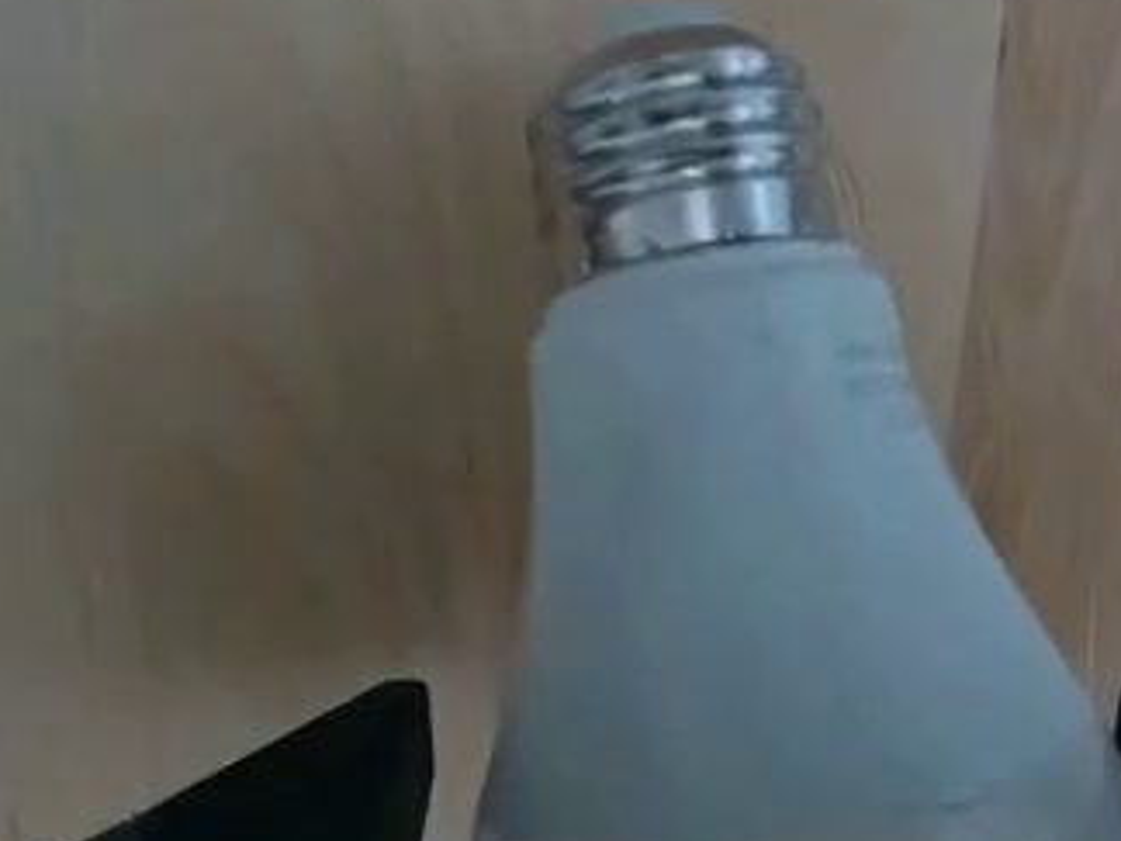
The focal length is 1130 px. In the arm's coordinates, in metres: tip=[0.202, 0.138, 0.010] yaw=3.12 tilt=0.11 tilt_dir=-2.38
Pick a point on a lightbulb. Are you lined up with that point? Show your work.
Lightbulb: pixel (787, 690)
Spot straight below the gripper: (777, 713)
Gap right in the image: about -0.004 m
Gap up in the image: about 0.015 m
Image right, in the arm's axes = (cos(yaw), sin(yaw)) = (cos(3.12), sin(3.12)) = (-1.000, 0.022)
Image up, in the arm's axes = (-sin(yaw), cos(yaw)) = (-0.022, -1.000)
Move = gap right * image right + gap up * image up = -0.004 * (-1.000, 0.022) + 0.015 * (-0.022, -1.000) = (0.004, -0.015) m
New position = tip + move = (0.202, 0.138) + (0.004, -0.015) = (0.206, 0.123) m
Length of the move = sqrt(0.004^2 + (-0.015)^2) = 0.016 m
Lined up (within 0.02 m)? 0.016 < 0.02, so yes
